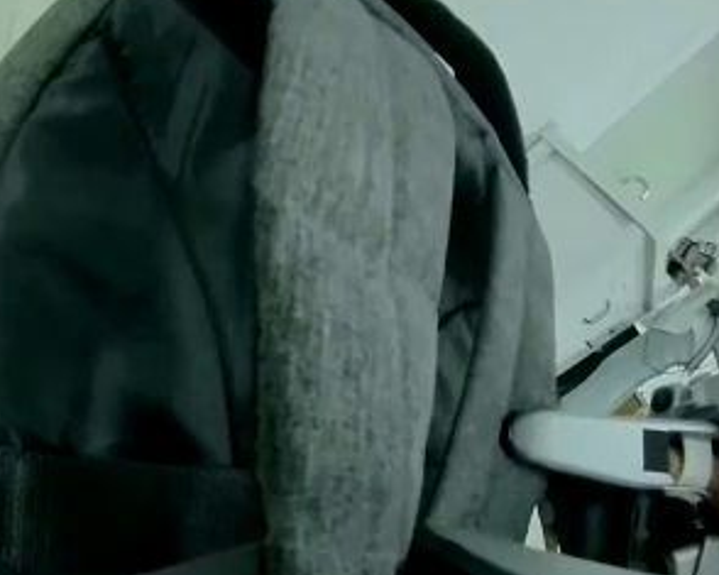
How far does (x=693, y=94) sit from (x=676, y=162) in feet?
1.783

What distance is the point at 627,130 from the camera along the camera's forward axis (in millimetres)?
1471

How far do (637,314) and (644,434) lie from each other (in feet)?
5.493

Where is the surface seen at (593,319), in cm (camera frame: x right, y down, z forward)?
(84.7, 9.4, 119.0)

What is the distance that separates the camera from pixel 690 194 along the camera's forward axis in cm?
217.7

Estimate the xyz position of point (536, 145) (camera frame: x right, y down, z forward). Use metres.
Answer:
(0.564, -0.478, 1.112)

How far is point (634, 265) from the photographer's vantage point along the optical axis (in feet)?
3.133

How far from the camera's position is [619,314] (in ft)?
4.226

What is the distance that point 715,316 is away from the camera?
1.057m

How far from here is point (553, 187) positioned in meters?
1.056

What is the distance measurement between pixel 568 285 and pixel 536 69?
628mm

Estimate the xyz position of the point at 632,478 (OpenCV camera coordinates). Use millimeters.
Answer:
(110, 74, 112)

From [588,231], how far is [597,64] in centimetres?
55.9

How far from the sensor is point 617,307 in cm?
119.6

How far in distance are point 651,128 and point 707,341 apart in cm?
113.3

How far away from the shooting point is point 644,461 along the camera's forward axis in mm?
113

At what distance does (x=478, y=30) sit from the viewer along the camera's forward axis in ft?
2.629
